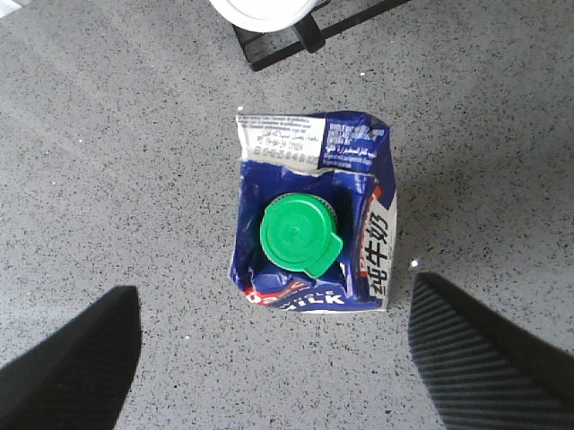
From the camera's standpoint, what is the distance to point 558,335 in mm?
319

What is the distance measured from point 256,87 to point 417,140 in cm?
16.1

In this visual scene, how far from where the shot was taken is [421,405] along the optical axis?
12.74 inches

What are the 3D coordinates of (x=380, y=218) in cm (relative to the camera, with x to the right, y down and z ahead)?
(5.2, 1.3, 24.6)

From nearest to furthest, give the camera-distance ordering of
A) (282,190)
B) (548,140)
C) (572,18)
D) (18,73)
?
1. (282,190)
2. (548,140)
3. (572,18)
4. (18,73)

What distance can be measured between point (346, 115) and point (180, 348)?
0.902ft

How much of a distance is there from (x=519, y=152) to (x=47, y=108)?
46.2 cm

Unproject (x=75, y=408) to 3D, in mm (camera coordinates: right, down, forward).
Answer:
(-36, 36, 75)

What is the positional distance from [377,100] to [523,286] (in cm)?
19.2

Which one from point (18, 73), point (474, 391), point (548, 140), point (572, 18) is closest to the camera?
point (474, 391)

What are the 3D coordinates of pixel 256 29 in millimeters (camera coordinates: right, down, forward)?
(-22, -119, 315)

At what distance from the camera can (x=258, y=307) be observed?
36.8 cm

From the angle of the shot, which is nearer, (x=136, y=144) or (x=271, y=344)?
(x=271, y=344)

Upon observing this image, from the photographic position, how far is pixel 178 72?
45.0cm

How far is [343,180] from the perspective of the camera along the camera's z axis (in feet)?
0.592

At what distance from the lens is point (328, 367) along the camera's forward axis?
344 mm

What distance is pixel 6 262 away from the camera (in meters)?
0.432

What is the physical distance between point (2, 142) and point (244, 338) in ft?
1.107

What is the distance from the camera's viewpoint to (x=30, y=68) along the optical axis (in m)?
0.491

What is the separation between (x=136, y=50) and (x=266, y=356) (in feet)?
1.103

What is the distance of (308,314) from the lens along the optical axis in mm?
358

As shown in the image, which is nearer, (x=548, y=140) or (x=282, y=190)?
(x=282, y=190)

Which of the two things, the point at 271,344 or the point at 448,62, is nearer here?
the point at 271,344
